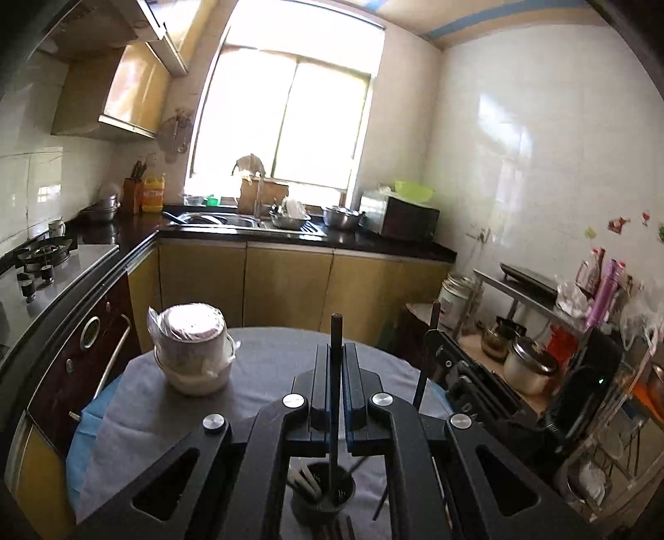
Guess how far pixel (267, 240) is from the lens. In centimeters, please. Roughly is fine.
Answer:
It's 113 cm away.
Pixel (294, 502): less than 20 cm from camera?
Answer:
no
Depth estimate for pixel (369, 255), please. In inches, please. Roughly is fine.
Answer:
Pixel (369, 255) sits about 53 in away.
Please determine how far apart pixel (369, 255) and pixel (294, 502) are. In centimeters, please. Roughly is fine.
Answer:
approx 120 cm
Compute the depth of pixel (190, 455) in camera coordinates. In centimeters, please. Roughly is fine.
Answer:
Its depth is about 5 cm.
